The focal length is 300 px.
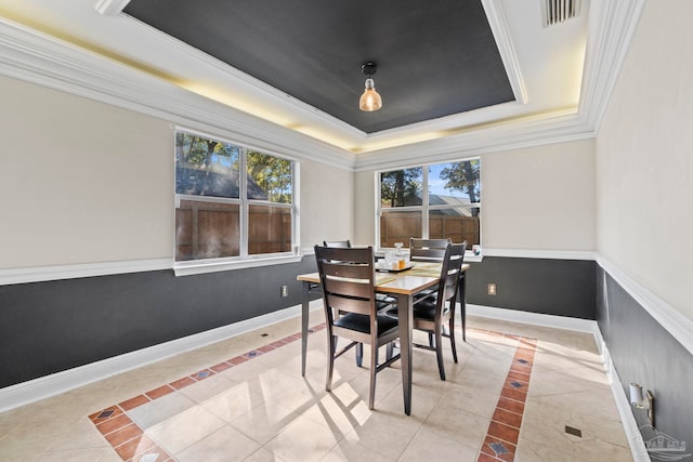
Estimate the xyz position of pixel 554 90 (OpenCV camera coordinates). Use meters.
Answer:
(2.08, -1.40, 2.99)

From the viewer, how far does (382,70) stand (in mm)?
2674

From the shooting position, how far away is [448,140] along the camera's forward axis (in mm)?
4086

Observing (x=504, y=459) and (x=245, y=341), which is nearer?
(x=504, y=459)

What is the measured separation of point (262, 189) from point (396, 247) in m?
2.20

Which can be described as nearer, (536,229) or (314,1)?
(314,1)

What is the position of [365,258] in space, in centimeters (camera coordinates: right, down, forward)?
(12, 16, 183)

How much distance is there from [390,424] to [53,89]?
322 centimetres

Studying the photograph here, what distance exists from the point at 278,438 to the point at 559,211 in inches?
142

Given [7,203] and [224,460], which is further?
[7,203]

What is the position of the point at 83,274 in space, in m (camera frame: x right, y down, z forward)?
(-1.99, 0.33, 2.28)

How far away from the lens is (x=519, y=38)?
220 centimetres

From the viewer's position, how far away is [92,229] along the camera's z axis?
2.32 m

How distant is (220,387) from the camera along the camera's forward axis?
2207mm

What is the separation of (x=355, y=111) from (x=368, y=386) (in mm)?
2933

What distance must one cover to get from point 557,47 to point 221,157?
3220 mm

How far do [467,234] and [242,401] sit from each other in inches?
134

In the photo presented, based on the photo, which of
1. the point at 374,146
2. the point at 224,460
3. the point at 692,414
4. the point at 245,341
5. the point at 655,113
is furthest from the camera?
the point at 374,146

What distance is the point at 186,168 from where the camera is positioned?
9.87 ft

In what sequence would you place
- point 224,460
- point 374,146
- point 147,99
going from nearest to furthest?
point 224,460 → point 147,99 → point 374,146

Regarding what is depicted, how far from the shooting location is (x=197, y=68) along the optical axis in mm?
2551

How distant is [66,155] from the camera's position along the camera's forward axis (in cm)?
220

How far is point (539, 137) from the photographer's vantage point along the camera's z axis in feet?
11.6
